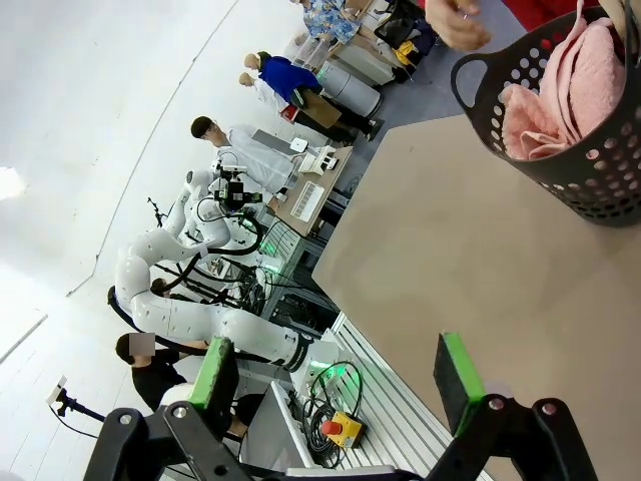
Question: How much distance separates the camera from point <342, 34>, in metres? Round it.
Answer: 3.38

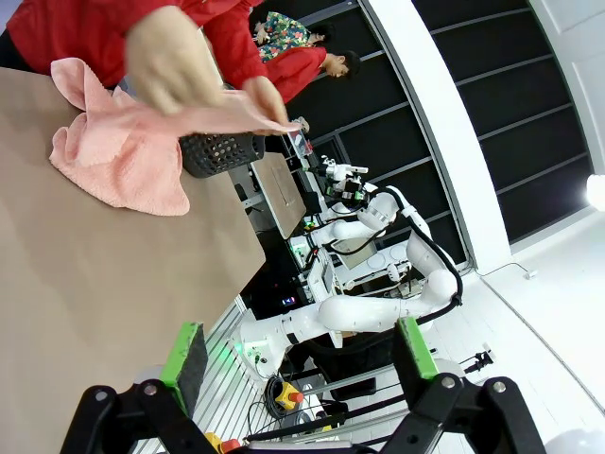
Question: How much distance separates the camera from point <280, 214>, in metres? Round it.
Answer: 2.13

